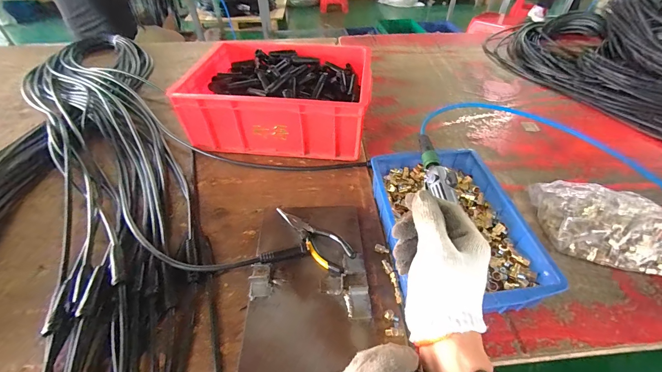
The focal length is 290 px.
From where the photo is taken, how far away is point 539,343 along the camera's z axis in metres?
0.40

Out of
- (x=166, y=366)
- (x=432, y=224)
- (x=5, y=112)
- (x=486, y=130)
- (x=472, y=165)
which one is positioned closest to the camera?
(x=432, y=224)

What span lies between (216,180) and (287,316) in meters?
0.34

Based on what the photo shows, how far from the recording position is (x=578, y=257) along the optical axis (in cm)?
48.3

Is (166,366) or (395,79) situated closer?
(166,366)

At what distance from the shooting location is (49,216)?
1.867 ft

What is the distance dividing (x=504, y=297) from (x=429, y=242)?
178 millimetres

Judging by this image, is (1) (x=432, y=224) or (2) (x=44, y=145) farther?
(2) (x=44, y=145)

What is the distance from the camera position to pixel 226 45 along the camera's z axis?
774 mm

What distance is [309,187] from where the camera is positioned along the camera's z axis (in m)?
0.61

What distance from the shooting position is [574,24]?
112.5cm

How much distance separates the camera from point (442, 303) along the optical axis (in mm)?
245

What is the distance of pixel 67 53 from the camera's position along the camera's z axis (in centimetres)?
103.3

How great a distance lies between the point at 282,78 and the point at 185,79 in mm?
209

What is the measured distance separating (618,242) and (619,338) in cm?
14.6

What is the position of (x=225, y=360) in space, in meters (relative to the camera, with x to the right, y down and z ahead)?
(-0.139, 0.231, 0.391)

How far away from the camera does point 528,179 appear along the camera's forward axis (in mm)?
617

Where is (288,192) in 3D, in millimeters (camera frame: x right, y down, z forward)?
(-86, 13, 603)

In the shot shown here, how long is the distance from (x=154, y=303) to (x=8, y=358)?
0.19 meters

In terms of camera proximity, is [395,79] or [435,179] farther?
[395,79]

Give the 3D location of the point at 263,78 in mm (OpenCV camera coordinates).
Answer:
(-165, -263, 716)

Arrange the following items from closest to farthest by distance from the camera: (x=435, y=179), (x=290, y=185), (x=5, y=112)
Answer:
(x=435, y=179) < (x=290, y=185) < (x=5, y=112)

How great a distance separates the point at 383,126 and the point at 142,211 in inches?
22.18
